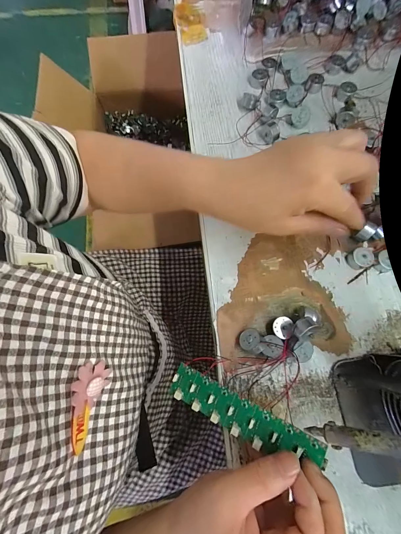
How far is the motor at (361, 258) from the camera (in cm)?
27.8
